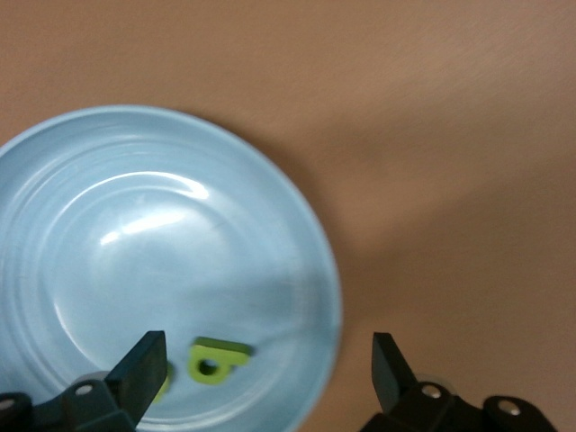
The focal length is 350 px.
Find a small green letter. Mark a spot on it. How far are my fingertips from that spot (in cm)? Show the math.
Where the fingertips would meet: pixel (268, 351), depth ≈ 16.4 cm
Small green letter: pixel (218, 360), depth ≈ 19.0 cm
Ahead = object depth - fingertip depth = 19.0 - 16.4 = 2.6 cm
Right of the fingertips ≈ -2.9 cm
Down from the fingertips ≈ 1.5 cm
Distance = sqrt(ahead^2 + right^2 + down^2) = sqrt(2.6^2 + (-2.9)^2 + 1.5^2) = 4.2 cm
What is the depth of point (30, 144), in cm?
16.4
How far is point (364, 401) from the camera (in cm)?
20.6
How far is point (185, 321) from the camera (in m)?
0.195
